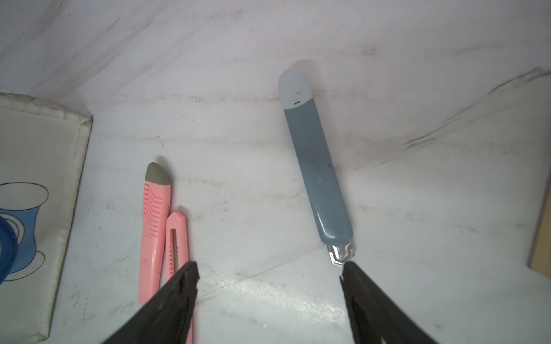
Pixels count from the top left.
1. What's the camera depth reading for the art knife @ (317, 166)? No need to be exact. Spell it out.
sixteen centimetres
2. Is the camera more than 25 centimetres away from the point at (466, 107)?
no
3. Depth reading at the point at (109, 105)? No need to be exact. Spell it out.
twenty-six centimetres
4. How far is the point at (129, 71) from the art knife @ (317, 166)? No need to be exact. Spell it out.
twenty-six centimetres
5. Tell me the distance between the camera and the point at (318, 175). No need to be exact. Spell it out.
sixteen centimetres
6. Please report the distance between the lens and the point at (434, 217). No need to be exact. Spell it out.
fifteen centimetres
7. the point at (129, 71) or the point at (431, 157) nearer to camera
the point at (431, 157)
8. Could you tell me how far apart the point at (466, 107) and the point at (431, 157) really are? No need to be exact. Spell it out.
four centimetres
